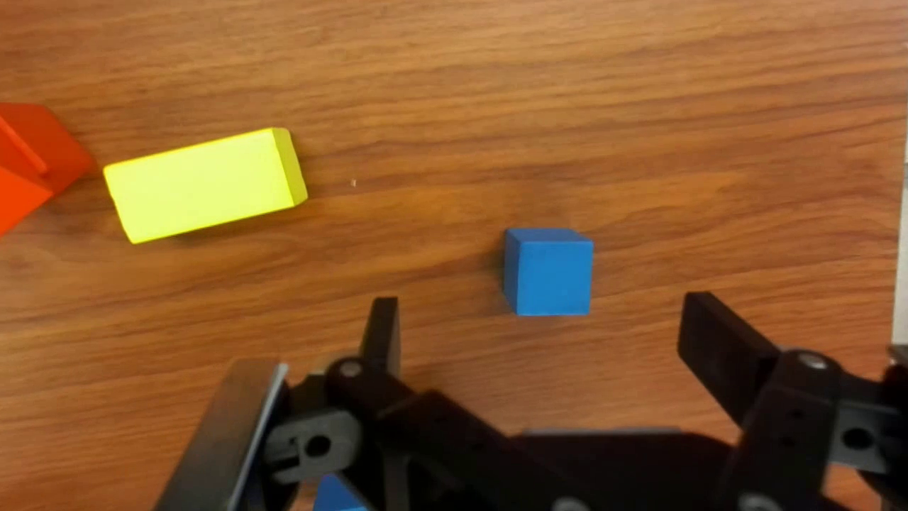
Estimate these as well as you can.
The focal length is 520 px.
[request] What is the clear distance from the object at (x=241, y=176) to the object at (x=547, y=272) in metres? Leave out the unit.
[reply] 0.079
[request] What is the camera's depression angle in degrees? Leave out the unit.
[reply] 76
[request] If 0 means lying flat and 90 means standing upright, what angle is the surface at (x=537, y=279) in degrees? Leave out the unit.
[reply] 2
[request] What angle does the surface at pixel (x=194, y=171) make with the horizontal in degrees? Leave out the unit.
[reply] 1
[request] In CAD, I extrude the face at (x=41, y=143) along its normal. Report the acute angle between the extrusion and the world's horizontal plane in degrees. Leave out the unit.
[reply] 2
